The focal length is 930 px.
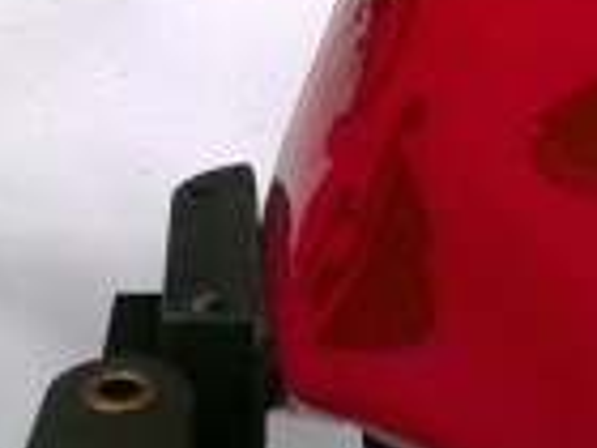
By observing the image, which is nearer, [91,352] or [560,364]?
[560,364]

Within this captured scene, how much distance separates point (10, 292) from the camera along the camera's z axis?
8.32 inches

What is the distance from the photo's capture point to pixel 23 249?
0.221 meters

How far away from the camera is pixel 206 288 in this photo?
84 mm

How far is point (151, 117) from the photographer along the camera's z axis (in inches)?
10.26

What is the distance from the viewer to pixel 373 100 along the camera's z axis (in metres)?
0.070

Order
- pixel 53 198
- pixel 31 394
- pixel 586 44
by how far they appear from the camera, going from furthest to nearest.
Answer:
1. pixel 53 198
2. pixel 31 394
3. pixel 586 44

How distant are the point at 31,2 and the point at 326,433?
0.177m

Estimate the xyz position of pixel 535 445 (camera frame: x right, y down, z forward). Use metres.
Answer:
(0.015, 0.014, 0.064)

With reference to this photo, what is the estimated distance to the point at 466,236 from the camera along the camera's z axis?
0.065 meters

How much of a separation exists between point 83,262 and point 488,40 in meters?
0.172

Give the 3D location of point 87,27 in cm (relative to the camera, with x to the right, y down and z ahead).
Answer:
(-6.7, -6.3, 28.7)

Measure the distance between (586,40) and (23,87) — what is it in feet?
0.748

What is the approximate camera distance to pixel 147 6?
299 mm

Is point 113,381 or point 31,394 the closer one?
point 113,381

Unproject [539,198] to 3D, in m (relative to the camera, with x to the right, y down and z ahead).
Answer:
(0.015, -0.002, 0.061)

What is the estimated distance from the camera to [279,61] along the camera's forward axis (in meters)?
0.286

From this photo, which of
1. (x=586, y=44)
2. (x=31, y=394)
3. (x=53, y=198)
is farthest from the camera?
(x=53, y=198)

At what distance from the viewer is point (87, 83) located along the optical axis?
26.7 cm

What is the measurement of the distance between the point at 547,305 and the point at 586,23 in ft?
0.059

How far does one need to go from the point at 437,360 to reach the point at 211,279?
0.083 ft

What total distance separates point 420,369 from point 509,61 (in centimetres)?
2.3

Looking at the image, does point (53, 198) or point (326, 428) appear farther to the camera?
point (53, 198)
